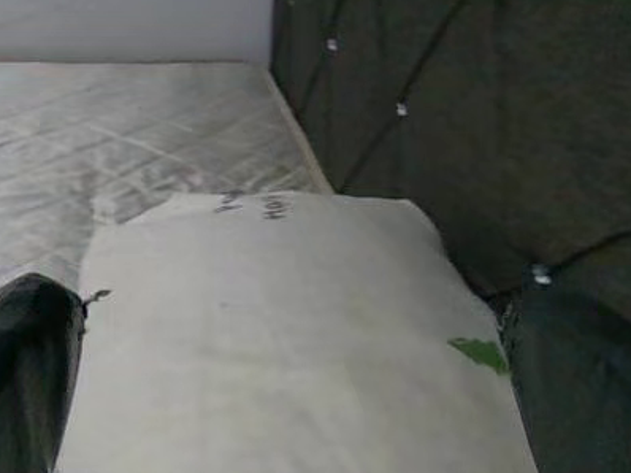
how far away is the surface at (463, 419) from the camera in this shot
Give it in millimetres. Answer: 357mm
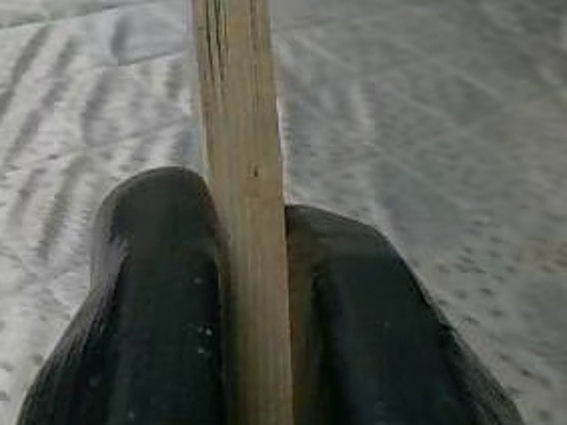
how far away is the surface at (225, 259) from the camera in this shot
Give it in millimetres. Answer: 81mm
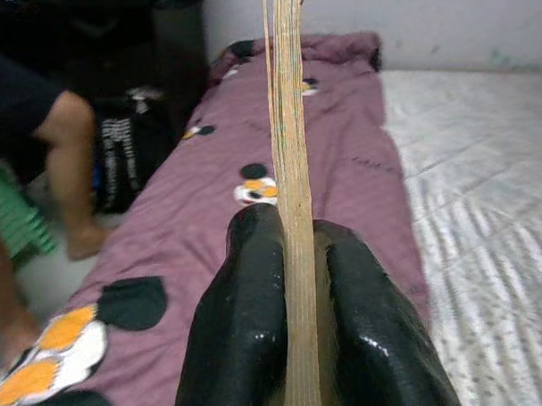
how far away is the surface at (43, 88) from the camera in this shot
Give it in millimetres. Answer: 869mm
